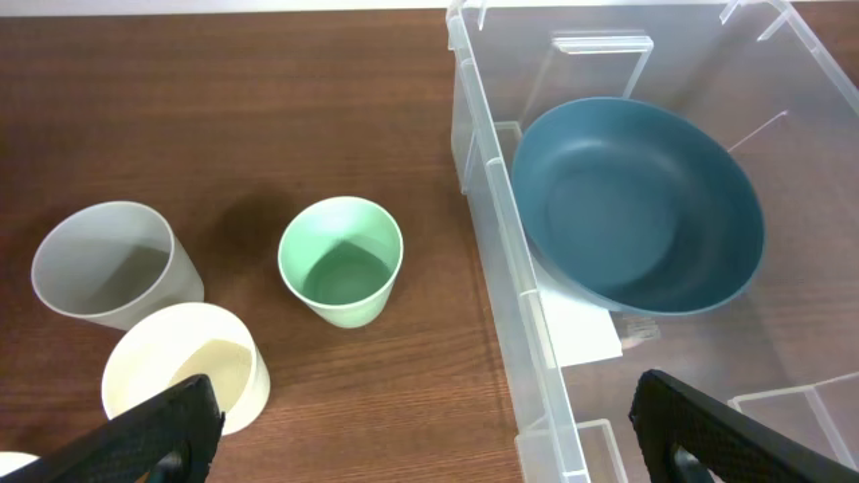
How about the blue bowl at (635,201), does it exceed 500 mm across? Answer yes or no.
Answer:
no
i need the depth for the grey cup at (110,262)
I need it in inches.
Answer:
I'd say 11.9 in.
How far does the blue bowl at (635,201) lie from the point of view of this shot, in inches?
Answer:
Somewhere near 16.0 in.
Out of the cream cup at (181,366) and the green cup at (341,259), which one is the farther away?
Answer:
The green cup lies farther out.
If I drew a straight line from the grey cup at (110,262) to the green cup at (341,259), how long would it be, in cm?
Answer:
About 16.0 cm.
